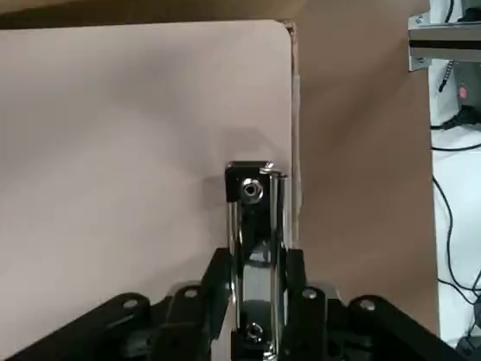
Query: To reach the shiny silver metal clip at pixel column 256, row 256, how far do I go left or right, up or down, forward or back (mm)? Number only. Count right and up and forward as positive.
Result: -1, 10, -11
